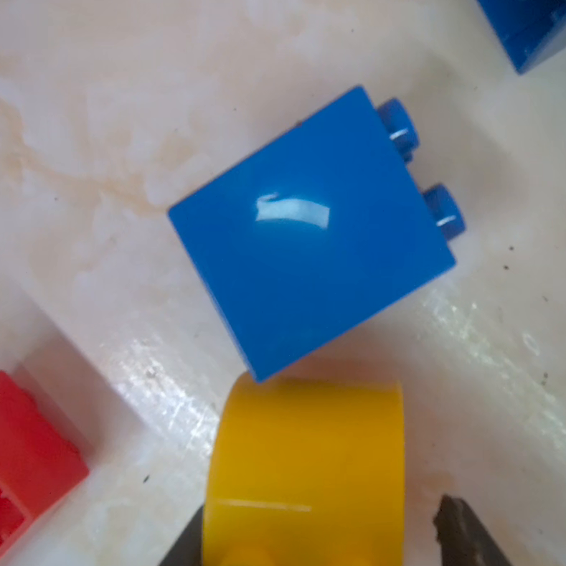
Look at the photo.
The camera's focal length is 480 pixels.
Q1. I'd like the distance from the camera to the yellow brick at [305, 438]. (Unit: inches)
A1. 3.1 in

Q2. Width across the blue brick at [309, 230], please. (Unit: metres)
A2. 0.038 m

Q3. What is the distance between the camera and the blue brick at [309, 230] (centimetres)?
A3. 8.1 cm

